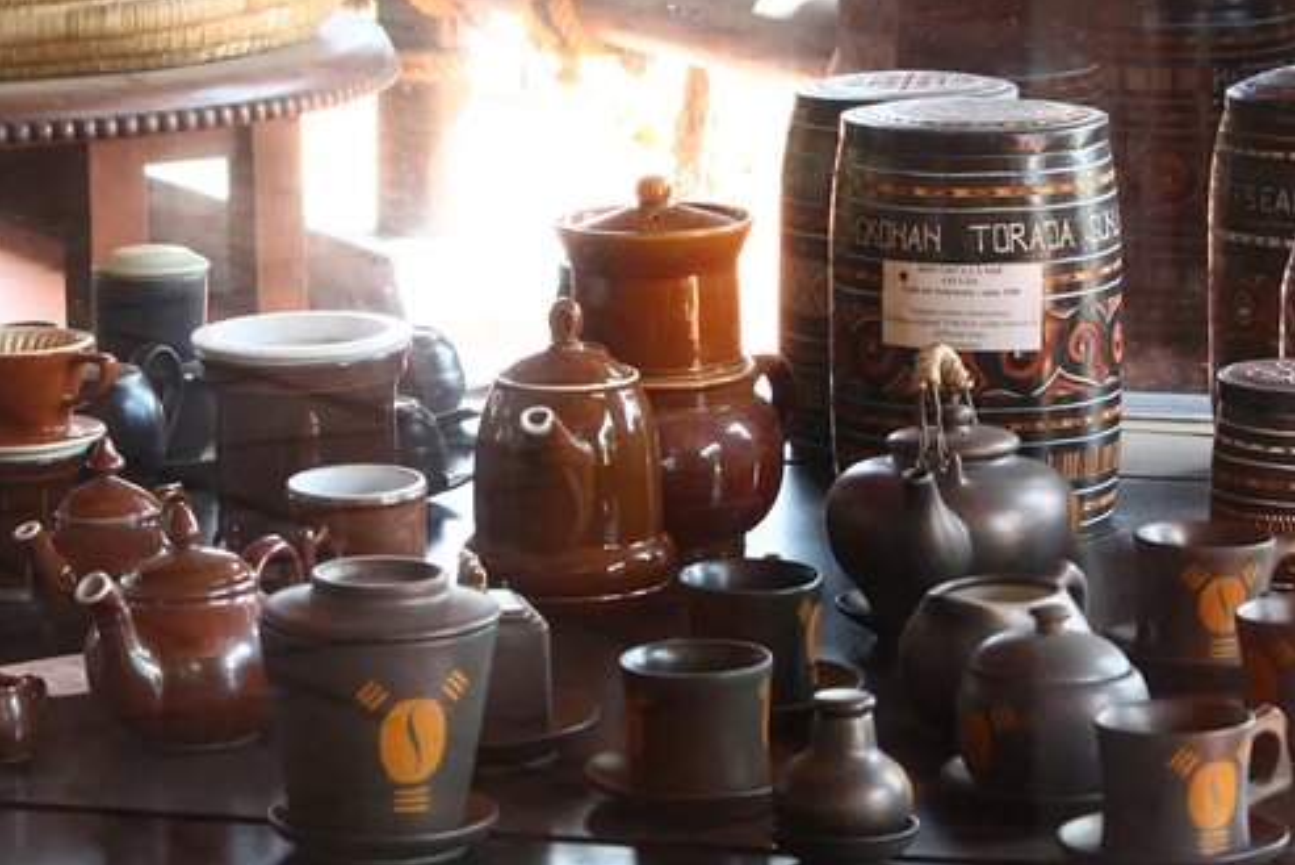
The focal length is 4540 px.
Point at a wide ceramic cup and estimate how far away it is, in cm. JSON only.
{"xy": [295, 403], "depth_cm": 314.5}
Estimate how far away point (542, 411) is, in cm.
304.2
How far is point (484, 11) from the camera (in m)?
3.172
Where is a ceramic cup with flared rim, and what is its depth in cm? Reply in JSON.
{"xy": [1185, 776], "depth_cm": 259.7}
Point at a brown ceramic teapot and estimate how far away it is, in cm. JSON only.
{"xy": [571, 474], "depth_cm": 304.4}
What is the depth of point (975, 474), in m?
3.029
